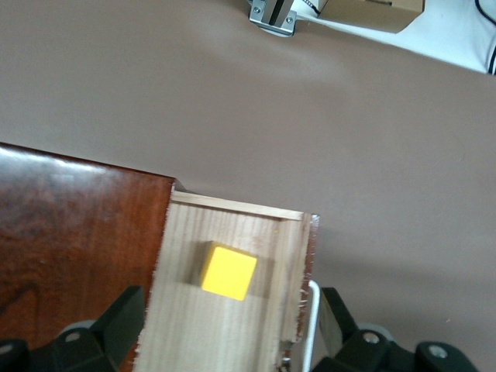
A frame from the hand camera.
**So how far away from us is the block in this picture? Answer in mm. Digits only.**
327

**What's the minimum gripper opening that fits around the block? Answer in mm. Digits only.**
53

